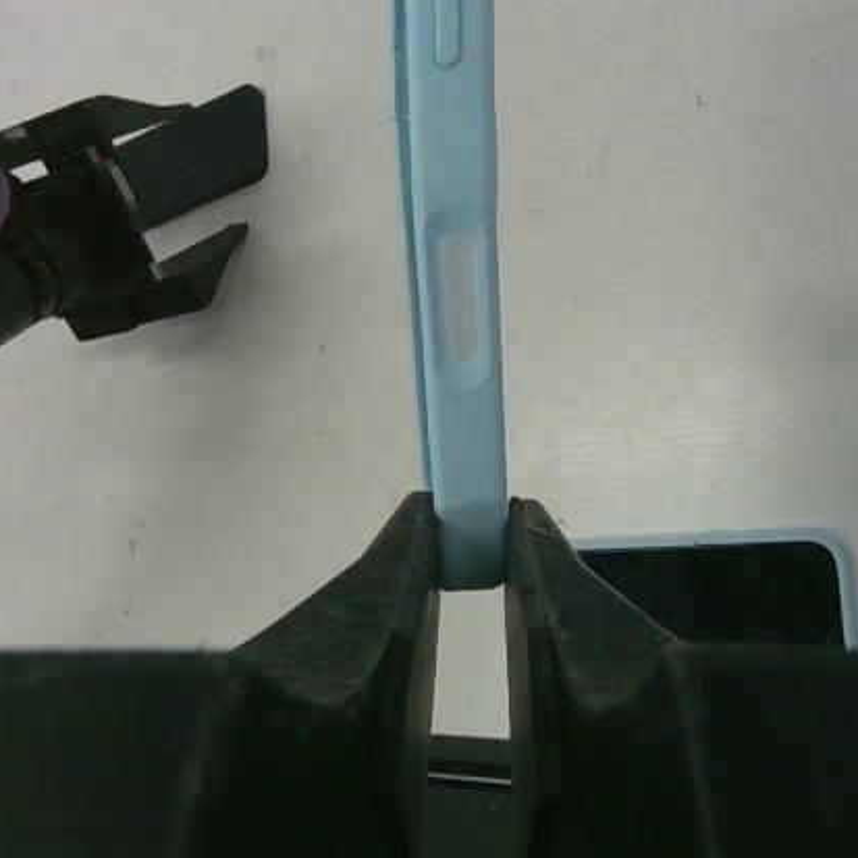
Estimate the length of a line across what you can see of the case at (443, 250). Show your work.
Real size ≈ 1.1 cm
Endpoints: (414, 251), (495, 249)
Size in pixels = sqrt((495 - 414)^2 + (251 - 249)^2) = 81 px
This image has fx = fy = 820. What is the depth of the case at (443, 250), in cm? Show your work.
Depth = focal length * real size / size in pixels = 820 * 1.1 / 81 = 11.1 cm
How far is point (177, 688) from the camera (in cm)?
3.3
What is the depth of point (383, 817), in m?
0.06
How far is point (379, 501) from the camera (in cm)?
46.5
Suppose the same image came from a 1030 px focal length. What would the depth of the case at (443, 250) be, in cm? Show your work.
Depth = focal length * real size / size in pixels = 1030 * 1.1 / 81 = 14.0 cm
